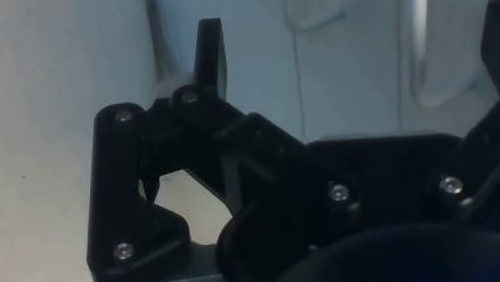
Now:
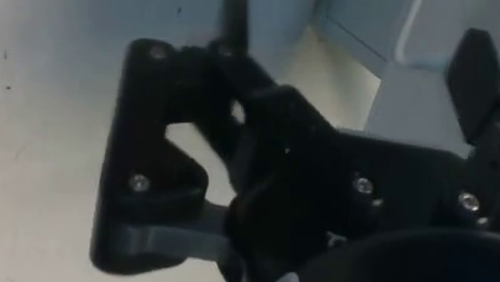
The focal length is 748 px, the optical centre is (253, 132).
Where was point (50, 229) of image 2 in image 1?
out of view
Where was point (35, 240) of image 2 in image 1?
out of view
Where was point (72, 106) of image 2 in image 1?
out of view
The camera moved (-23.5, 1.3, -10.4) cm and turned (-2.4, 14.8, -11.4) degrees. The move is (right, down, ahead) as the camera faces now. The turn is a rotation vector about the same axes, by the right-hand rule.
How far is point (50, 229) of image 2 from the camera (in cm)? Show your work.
In image 1: out of view, so can't triangulate
Estimated depth: about 58.8 cm
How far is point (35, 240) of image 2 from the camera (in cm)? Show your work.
In image 1: out of view, so can't triangulate
Estimated depth: about 58.5 cm
